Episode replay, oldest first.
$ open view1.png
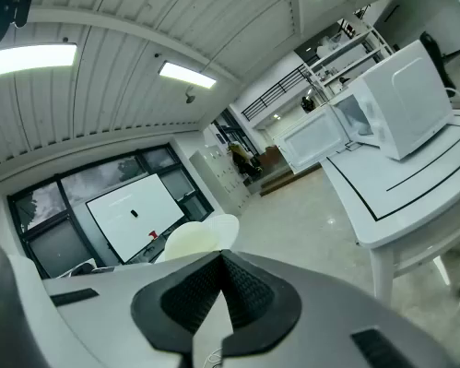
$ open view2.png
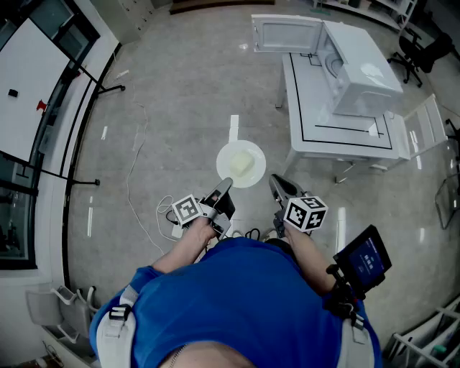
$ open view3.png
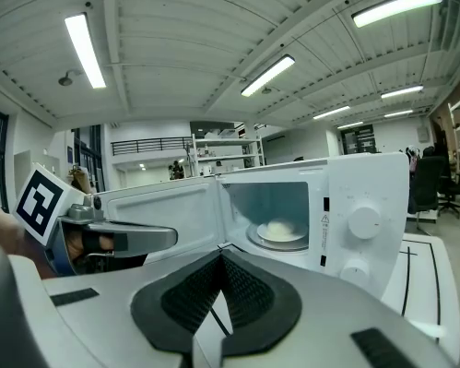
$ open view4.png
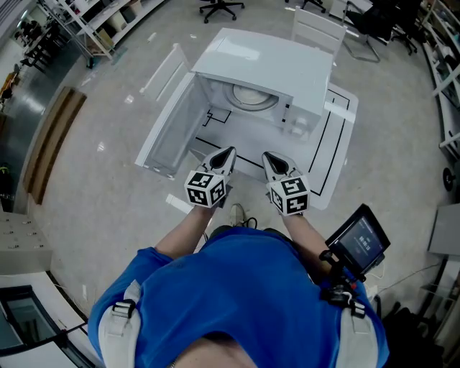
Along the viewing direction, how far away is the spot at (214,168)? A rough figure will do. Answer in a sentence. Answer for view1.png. The distance between the camera and the spot at (214,168) comes out to 3.3m.
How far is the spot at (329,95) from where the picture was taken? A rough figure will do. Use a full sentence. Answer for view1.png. The z-distance from the camera to the spot at (329,95) is 2.2m.
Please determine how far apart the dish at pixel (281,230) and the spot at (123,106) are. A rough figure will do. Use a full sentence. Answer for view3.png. Between the dish at pixel (281,230) and the spot at (123,106), the distance is 3.7m.
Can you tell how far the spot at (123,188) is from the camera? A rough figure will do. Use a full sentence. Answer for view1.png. From where the picture was taken, the spot at (123,188) is about 1.7m away.
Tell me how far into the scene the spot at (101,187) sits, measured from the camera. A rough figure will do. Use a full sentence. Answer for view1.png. From where the picture was taken, the spot at (101,187) is about 2.0m away.
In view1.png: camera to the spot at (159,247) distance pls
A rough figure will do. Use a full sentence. The spot at (159,247) has a depth from the camera of 2.1m.
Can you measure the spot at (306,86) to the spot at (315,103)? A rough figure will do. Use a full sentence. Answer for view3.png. The distance from the spot at (306,86) to the spot at (315,103) is 1.0m.
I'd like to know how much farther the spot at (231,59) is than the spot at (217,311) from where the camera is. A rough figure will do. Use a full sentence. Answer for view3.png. The additional distance from the camera to the spot at (231,59), beyond the spot at (217,311), is 1.7m.
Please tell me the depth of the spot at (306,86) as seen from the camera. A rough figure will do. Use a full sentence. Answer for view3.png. Relative to the camera, the spot at (306,86) sits at a depth of 2.8m.
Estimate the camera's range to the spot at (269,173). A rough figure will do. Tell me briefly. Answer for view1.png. From the lens, the spot at (269,173) is about 4.3m away.
